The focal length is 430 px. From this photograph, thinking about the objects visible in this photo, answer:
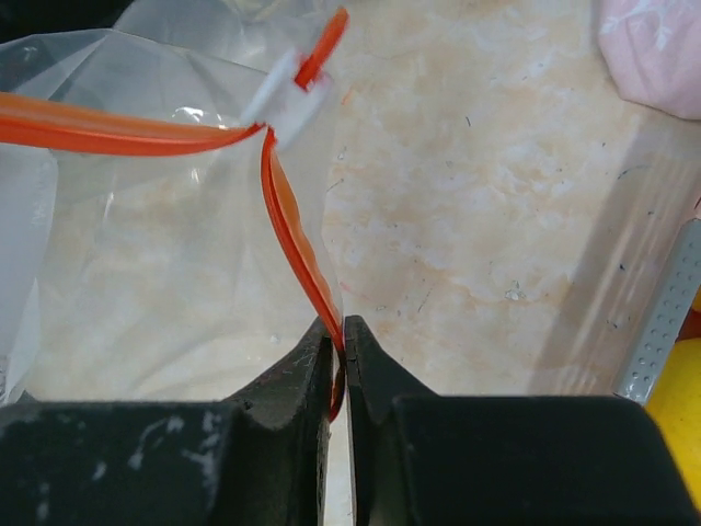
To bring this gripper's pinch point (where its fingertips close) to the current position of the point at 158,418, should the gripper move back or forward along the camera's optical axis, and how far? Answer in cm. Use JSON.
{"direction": "back", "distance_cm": 11.6}

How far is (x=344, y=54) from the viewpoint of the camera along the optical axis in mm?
324

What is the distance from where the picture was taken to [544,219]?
26.8 cm

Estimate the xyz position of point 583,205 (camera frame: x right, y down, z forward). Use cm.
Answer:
(14.3, -3.7, 26.1)

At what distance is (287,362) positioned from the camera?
10.1 cm

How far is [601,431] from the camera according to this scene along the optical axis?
0.033 m

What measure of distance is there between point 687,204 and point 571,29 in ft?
0.430

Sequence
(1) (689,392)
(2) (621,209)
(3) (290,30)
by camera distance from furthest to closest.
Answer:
(3) (290,30)
(2) (621,209)
(1) (689,392)

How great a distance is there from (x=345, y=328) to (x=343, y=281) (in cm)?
17.5

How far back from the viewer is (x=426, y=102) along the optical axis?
0.300m

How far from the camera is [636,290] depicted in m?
0.248

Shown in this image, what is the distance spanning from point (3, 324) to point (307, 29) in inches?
15.62

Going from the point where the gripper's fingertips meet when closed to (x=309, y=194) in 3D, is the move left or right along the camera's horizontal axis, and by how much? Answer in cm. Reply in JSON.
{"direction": "left", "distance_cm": 2.7}

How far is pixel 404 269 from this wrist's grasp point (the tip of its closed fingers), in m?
0.152

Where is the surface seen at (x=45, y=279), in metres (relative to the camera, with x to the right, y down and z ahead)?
(-0.290, 0.013, 0.403)

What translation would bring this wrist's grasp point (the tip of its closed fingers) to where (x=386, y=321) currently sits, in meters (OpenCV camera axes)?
(0.028, 0.017, 0.146)

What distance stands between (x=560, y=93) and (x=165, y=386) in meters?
0.362

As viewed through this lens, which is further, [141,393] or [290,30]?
[141,393]

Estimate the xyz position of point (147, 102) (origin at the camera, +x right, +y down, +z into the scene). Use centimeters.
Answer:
(-17.4, -14.1, 36.5)

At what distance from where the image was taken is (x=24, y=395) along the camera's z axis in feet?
1.318

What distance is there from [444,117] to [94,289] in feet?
1.091

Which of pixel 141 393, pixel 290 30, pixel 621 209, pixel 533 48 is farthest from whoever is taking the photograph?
pixel 141 393

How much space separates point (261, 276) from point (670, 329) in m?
0.255

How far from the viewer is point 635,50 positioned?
0.242 metres

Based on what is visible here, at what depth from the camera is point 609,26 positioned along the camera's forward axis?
25.1cm

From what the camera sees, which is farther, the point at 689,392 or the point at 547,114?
the point at 547,114

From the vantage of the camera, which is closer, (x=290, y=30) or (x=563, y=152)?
(x=563, y=152)
